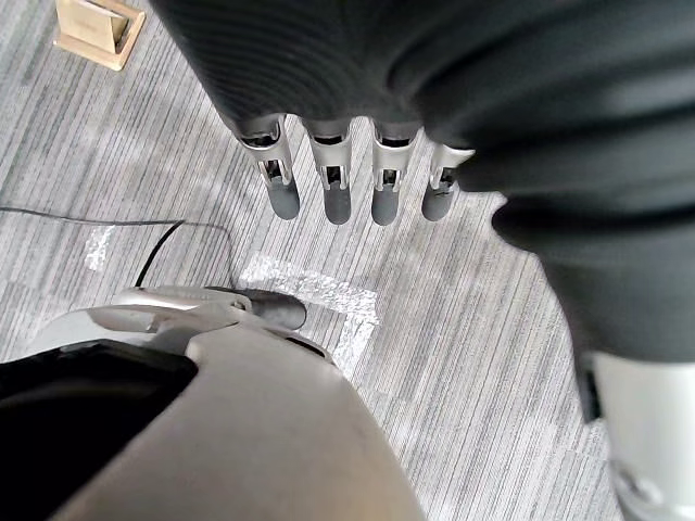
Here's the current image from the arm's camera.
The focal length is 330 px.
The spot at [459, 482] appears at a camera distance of 66.6 cm.
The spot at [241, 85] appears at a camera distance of 8.0 cm.
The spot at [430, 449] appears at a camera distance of 64.5 cm.
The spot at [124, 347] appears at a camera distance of 13.2 cm.
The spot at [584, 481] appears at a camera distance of 73.1 cm.
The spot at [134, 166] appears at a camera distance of 52.5 cm.
